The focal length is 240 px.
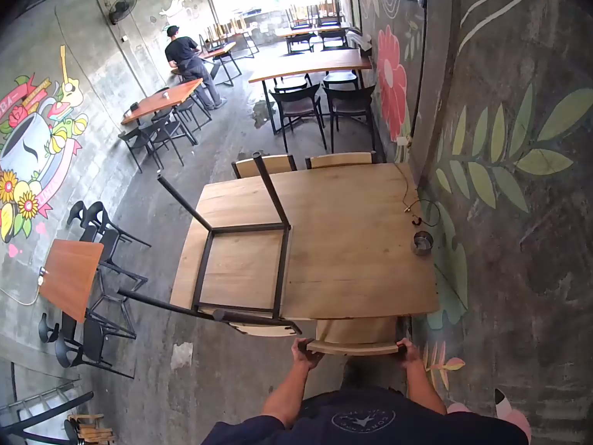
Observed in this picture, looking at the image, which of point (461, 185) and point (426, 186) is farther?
point (426, 186)

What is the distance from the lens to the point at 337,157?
44.95 inches

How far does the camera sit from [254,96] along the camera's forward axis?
141.25 inches

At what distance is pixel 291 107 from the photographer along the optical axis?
2.105m

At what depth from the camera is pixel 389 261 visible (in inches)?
31.23

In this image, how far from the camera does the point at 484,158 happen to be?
498mm

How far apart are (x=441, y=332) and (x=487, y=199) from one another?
0.624 meters

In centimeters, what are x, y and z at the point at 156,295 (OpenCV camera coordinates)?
(-126.4, 63.6, 178.7)

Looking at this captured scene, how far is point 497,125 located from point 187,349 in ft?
7.102

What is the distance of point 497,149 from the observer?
1.405 ft

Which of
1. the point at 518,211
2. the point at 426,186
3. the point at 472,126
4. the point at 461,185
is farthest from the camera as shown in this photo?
the point at 426,186

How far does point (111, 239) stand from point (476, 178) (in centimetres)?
270.7

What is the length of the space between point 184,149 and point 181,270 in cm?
252.5

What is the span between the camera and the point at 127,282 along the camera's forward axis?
1889 mm

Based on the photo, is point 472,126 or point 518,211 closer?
point 518,211

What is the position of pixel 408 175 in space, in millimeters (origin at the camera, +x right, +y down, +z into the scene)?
(513, -224, 1001)

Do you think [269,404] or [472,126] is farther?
[472,126]

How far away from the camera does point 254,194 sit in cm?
116.6

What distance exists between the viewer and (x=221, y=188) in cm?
125.6

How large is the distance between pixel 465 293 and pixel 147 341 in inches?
89.65

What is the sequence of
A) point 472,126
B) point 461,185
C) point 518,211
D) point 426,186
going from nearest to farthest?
point 518,211, point 472,126, point 461,185, point 426,186

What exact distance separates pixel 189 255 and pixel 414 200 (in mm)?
1028

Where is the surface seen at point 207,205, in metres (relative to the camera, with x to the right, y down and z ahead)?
(-0.464, -0.090, 1.181)
